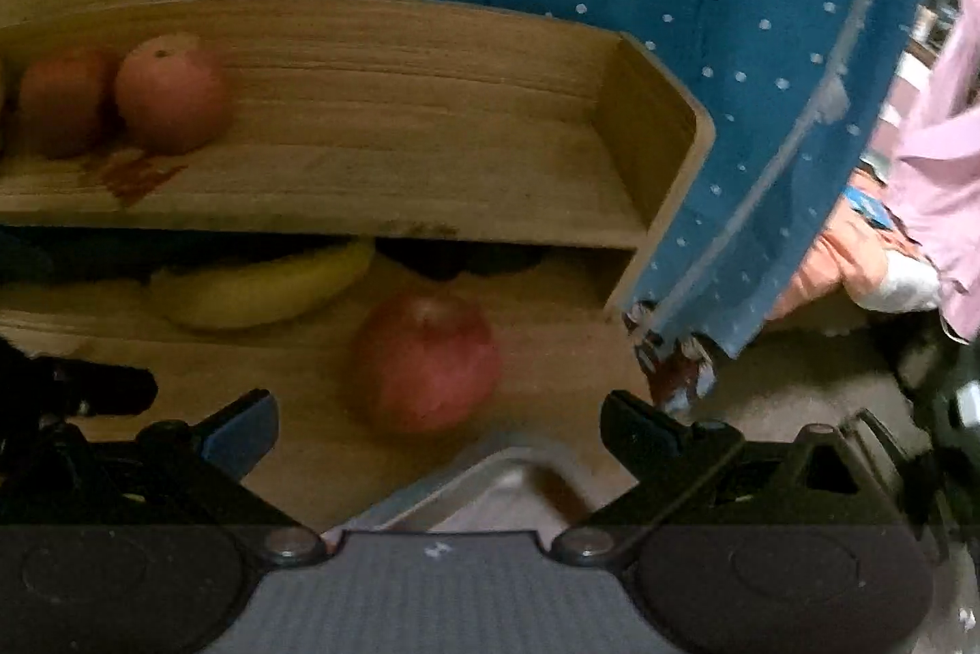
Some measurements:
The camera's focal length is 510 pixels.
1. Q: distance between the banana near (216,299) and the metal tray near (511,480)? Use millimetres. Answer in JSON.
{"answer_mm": 166}
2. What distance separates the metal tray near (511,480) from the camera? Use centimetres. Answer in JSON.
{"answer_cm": 21.4}
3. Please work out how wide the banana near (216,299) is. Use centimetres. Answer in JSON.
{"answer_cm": 3.1}
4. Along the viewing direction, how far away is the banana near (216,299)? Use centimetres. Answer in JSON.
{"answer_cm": 23.5}
